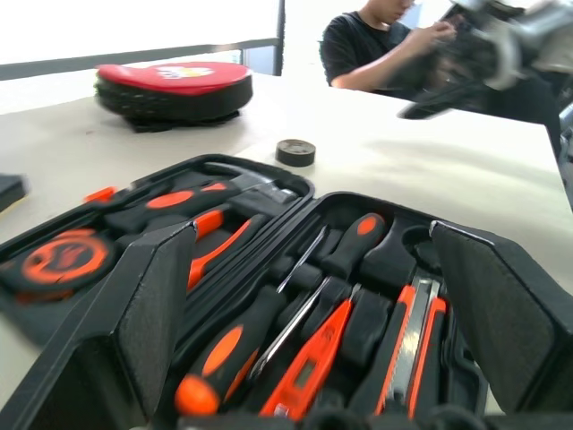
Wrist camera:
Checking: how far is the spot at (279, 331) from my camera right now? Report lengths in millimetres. approx. 200 millimetres
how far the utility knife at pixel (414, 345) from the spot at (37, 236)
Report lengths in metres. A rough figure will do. approx. 0.25 metres
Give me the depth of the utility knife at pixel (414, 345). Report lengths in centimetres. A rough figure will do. approx. 19 centimetres
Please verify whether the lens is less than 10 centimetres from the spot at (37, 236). no
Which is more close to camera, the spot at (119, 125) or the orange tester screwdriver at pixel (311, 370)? the orange tester screwdriver at pixel (311, 370)
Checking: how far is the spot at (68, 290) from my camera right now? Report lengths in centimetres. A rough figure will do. approx. 20 centimetres
